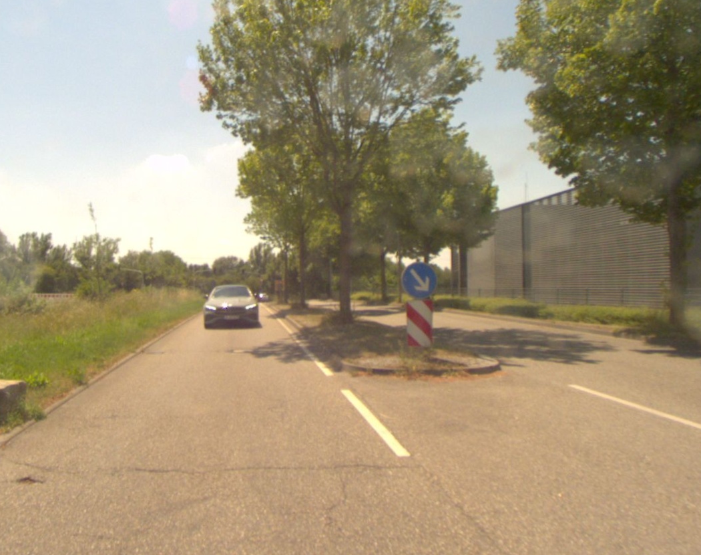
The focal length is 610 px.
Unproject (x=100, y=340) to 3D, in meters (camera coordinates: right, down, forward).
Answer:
(-6.58, 1.64, 14.84)

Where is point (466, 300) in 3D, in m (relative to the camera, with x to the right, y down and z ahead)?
(6.15, 1.35, 37.02)

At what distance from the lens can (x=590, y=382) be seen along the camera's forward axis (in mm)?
9384

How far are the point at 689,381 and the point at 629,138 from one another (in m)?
7.05

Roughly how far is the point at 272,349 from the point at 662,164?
362 inches

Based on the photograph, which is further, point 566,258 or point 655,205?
point 566,258

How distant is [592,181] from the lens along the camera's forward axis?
17.0 m

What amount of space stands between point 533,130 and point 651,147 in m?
2.75

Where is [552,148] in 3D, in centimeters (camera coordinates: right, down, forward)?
(479, -320, 1657)

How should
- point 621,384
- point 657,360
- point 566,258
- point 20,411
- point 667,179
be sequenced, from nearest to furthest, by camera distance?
point 20,411
point 621,384
point 657,360
point 667,179
point 566,258

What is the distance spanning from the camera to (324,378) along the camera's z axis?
970cm

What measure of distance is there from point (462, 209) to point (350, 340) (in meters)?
17.1

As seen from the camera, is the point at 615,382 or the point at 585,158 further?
the point at 585,158

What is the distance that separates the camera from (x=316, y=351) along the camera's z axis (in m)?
13.3

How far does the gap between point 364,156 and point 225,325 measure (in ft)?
27.1

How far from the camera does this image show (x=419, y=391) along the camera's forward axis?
870 centimetres

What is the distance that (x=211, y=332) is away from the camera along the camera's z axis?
19.0 meters

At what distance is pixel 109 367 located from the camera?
10.9 m

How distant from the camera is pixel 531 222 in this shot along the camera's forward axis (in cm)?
4708

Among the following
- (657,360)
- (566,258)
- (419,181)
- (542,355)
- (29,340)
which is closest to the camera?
(657,360)

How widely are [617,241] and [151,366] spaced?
31813mm

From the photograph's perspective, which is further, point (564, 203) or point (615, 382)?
point (564, 203)

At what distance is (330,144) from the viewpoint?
1570 cm
